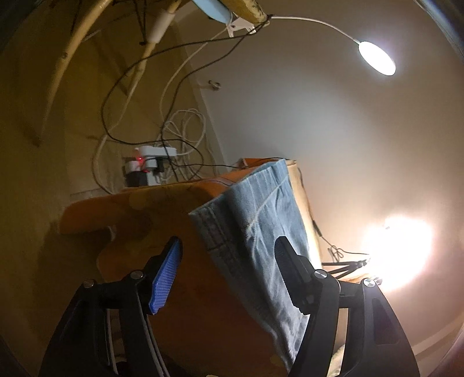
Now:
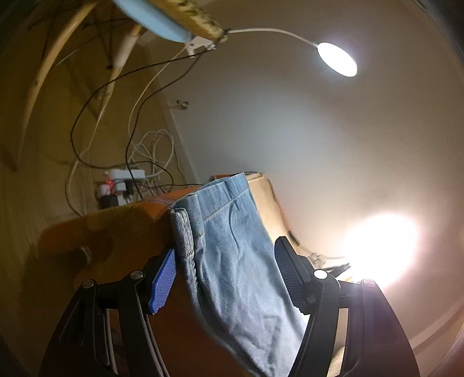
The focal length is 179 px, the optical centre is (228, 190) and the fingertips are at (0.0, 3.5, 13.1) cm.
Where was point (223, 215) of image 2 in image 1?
[272, 200]
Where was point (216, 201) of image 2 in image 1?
[268, 185]
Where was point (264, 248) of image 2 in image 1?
[300, 235]
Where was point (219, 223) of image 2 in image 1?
[270, 208]
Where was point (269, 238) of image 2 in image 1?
[303, 226]
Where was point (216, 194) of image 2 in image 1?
[267, 178]
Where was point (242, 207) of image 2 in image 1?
[286, 194]
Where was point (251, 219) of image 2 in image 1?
[292, 206]
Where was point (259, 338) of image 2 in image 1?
[293, 324]
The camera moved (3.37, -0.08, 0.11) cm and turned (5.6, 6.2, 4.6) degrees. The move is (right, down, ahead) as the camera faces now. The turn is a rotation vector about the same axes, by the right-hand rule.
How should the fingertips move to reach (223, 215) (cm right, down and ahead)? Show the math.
In image 1: (272, 200)
Lens distortion: small
Without the rotation = (272, 200) rotated by (-5.6, -6.2, -4.6) degrees = (254, 215)
Disparity in x = 254 - 223 = 31 px
Pixels from centre = 254 - 228 = 26 px
Depth = (focal length * move right - pixels from centre * move ahead) / disparity = (179 * 3.37 - 26 * 0.11) / 31 = (603.23 - 2.86) / 31 = 600.37 / 31 = 19.4 cm
Right of the camera = (x - centre x) * depth / focal length = (223 - 228) * 19.4 / 179 = -0.5 cm
Down from the camera = (y - centre y) * depth / focal length = (215 - 190) * 19.4 / 179 = 2.7 cm
Offset = (right, down, depth) - fingertips = (-0.5, 2.7, 19.4) - (0.0, 3.5, 13.1) = (-0.5, -0.8, 6.3) cm
Would closing now pinch that exact spot? no
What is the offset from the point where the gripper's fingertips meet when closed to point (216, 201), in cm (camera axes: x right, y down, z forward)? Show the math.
In image 1: (268, 185)
Lens distortion: small
Without the rotation = (268, 185) rotated by (-5.6, -6.2, -4.6) degrees = (248, 200)
Disparity in x = 248 - 216 = 32 px
Pixels from centre = 248 - 228 = 20 px
Depth = (focal length * move right - pixels from centre * move ahead) / disparity = (179 * 3.37 - 20 * 0.11) / 32 = (603.23 - 2.2) / 32 = 601.03 / 32 = 18.8 cm
Right of the camera = (x - centre x) * depth / focal length = (216 - 228) * 18.8 / 179 = -1.3 cm
Down from the camera = (y - centre y) * depth / focal length = (201 - 190) * 18.8 / 179 = 1.2 cm
Offset = (right, down, depth) - fingertips = (-1.3, 1.2, 18.8) - (0.0, 3.5, 13.1) = (-1.3, -2.3, 5.7) cm
Would closing now pinch that exact spot? no
